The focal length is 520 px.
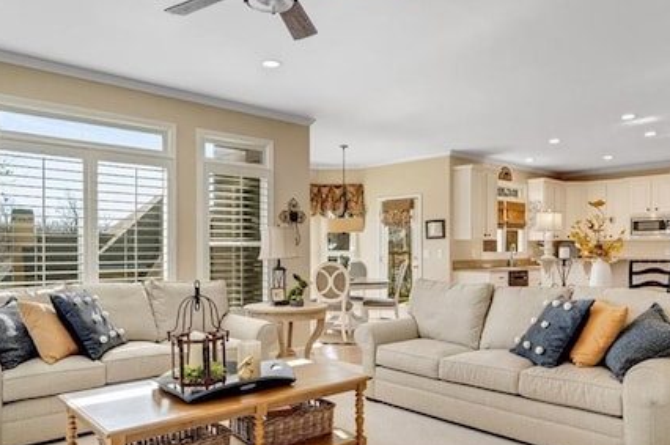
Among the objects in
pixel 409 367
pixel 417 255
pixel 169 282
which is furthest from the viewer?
pixel 417 255

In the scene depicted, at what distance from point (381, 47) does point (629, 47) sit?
1.86m

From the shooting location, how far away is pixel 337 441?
298 centimetres

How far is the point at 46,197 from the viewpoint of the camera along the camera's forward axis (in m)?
4.16

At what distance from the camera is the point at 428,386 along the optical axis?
3.68 m

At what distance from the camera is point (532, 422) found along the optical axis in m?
3.12

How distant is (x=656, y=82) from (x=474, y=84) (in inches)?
63.6

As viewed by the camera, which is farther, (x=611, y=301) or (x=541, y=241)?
(x=541, y=241)

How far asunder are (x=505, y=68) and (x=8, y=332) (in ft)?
13.9

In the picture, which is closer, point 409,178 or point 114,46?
point 114,46

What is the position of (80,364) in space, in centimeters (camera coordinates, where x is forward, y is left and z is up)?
(326, 165, -92)

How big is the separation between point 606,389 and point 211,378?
7.02 feet

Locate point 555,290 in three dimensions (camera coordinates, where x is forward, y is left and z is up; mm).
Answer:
(3775, -1589, -493)

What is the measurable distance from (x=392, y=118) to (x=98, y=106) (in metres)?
3.20

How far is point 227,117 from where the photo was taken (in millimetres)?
5427

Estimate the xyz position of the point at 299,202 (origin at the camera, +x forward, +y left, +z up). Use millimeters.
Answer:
(6018, 419, 230)

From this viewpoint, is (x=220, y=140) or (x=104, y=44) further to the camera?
(x=220, y=140)

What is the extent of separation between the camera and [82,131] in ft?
14.5

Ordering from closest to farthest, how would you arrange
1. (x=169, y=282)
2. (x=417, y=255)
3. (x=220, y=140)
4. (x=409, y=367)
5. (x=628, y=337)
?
(x=628, y=337) → (x=409, y=367) → (x=169, y=282) → (x=220, y=140) → (x=417, y=255)

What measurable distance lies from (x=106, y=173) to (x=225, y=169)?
124 cm

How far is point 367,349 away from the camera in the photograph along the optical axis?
13.5ft

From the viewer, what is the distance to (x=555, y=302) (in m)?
3.50

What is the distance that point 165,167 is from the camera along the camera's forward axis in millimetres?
4918
